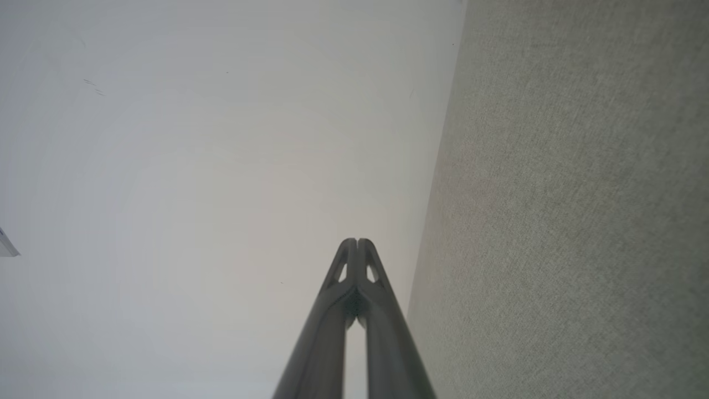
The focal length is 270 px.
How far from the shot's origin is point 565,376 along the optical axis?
154mm

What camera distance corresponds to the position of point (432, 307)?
1.185ft

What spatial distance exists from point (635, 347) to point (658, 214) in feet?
0.199

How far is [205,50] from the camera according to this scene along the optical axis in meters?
0.431

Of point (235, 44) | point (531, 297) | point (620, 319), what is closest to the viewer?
point (620, 319)

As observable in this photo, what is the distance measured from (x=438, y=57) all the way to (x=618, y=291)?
48.1 centimetres

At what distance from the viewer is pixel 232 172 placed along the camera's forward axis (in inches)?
20.26

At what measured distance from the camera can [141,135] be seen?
46.7 centimetres

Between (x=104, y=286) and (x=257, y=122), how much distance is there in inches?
19.98

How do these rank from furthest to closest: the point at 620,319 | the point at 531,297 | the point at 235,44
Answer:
the point at 235,44 > the point at 531,297 > the point at 620,319

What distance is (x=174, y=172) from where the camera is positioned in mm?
501

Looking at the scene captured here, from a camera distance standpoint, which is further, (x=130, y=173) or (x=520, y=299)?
(x=130, y=173)

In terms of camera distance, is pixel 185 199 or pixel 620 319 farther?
pixel 185 199

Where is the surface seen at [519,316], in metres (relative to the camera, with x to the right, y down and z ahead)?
(0.116, 0.068, 0.190)

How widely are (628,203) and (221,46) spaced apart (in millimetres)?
537

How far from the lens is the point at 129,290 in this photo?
1.956 ft

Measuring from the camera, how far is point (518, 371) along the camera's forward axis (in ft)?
0.633

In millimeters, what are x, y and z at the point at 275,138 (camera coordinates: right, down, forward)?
(-146, -152, 503)

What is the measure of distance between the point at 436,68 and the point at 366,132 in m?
0.166

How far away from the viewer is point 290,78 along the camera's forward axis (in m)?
0.467

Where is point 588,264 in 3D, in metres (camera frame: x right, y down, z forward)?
(0.122, 0.022, 0.138)

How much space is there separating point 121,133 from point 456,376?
0.632 meters

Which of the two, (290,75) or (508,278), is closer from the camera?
(508,278)
